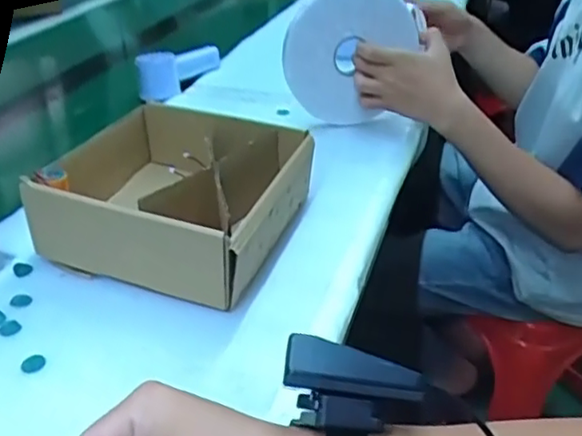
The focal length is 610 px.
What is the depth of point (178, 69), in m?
0.848
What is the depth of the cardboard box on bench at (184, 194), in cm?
55.3
